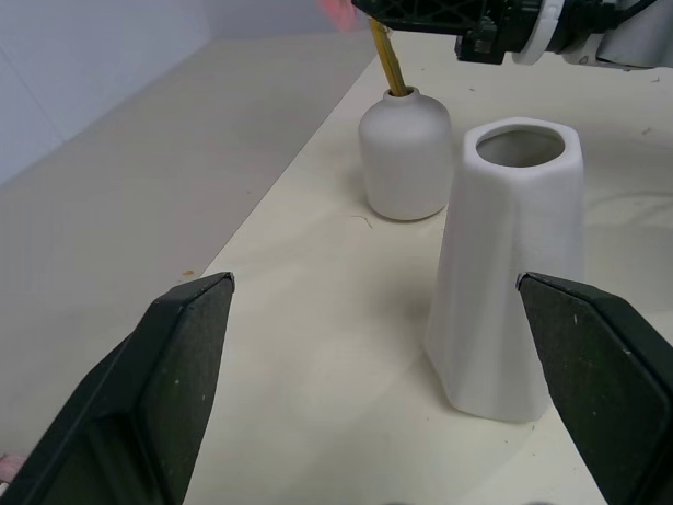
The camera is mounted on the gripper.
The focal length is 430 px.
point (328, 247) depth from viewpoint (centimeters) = 34.7
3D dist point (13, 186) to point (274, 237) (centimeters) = 42.4
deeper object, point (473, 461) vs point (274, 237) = point (274, 237)
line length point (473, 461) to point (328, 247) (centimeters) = 19.0
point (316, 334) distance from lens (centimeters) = 28.2
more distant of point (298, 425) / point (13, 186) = point (13, 186)
